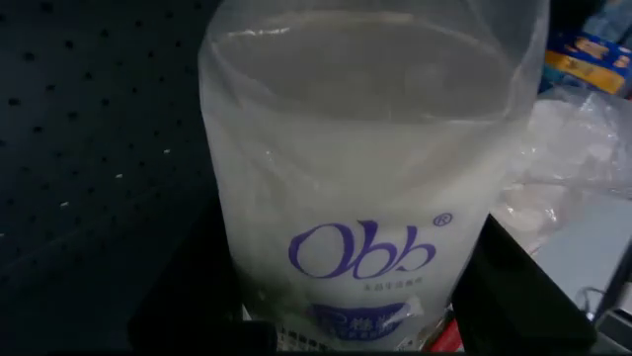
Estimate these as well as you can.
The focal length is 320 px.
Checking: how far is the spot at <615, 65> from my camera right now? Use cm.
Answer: Around 54.6 centimeters.
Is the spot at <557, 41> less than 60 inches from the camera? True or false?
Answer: true
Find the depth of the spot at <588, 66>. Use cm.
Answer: About 54.0 centimeters from the camera.
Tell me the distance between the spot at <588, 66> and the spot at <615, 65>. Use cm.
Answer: Approximately 5.2 centimeters.
